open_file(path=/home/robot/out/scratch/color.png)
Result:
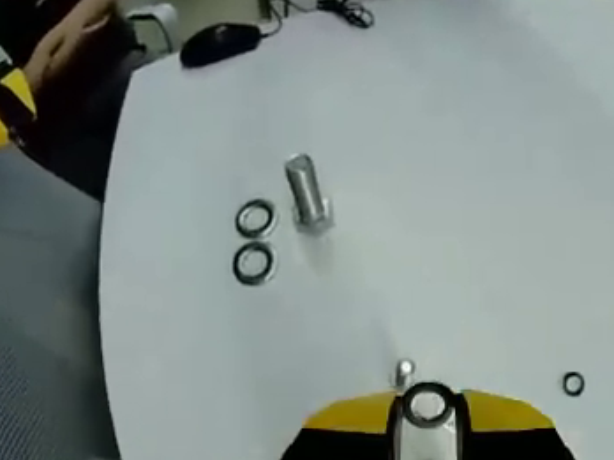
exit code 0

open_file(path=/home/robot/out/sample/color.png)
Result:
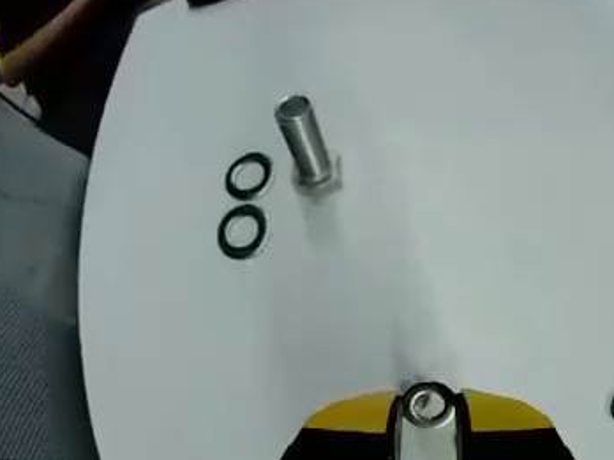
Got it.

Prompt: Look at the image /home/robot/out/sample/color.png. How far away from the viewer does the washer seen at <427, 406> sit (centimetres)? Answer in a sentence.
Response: Seen from the camera, the washer seen at <427, 406> lies at a depth of 11.5 centimeters.

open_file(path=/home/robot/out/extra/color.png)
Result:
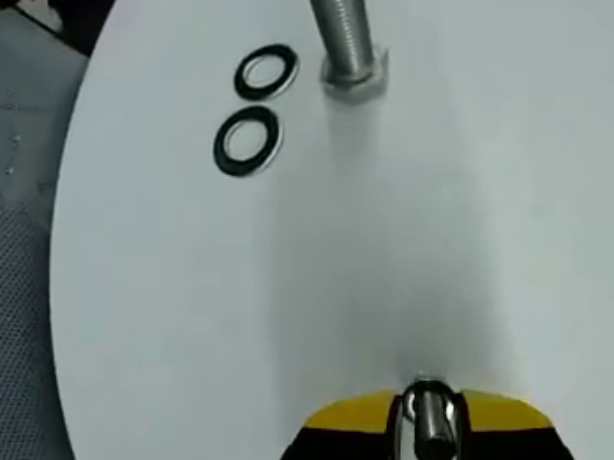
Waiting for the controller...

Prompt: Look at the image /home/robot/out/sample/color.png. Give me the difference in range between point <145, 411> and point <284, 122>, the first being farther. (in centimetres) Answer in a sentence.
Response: The front-to-back separation from point <284, 122> back to point <145, 411> is 3.0 centimeters.

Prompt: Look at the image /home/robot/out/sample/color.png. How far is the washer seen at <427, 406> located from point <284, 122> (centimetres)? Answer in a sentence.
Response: Taking depth into account, the washer seen at <427, 406> and point <284, 122> are 14.0 centimeters apart.

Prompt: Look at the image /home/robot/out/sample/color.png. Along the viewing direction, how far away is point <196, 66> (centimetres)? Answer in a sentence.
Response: The photo places point <196, 66> at a depth of 32.5 centimeters.

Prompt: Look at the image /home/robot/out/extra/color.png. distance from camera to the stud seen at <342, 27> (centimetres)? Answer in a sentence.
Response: Along the camera's viewing axis, the stud seen at <342, 27> is 12.3 centimeters out.

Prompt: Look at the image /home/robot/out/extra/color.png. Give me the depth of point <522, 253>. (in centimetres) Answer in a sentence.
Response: Along the camera's viewing axis, point <522, 253> is 12.7 centimeters out.

